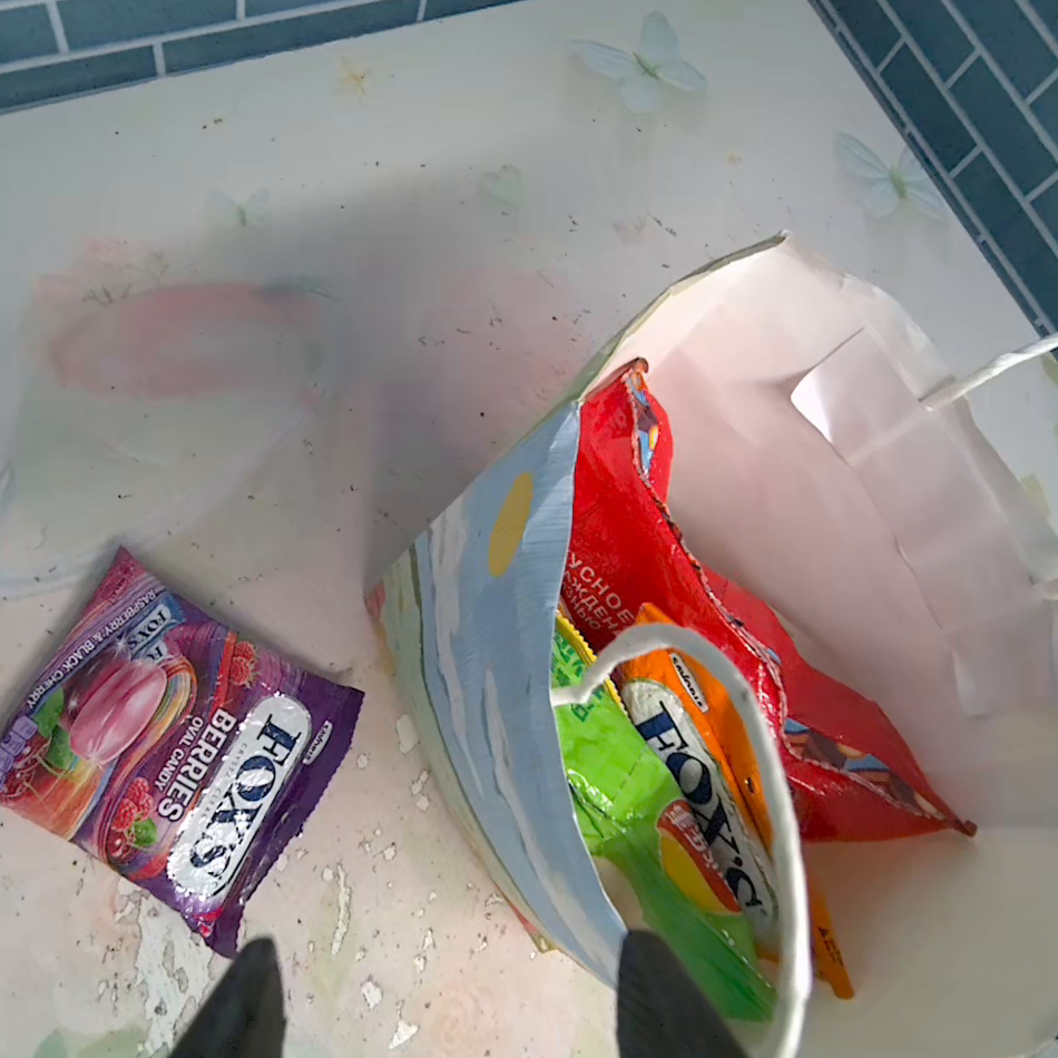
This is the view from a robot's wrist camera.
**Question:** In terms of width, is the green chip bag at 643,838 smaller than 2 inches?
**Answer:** Yes

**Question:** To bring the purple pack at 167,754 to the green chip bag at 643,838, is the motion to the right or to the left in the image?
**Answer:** right

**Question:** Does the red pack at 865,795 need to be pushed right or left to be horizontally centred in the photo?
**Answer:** left

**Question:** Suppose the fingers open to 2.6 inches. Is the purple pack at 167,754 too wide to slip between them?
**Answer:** Yes

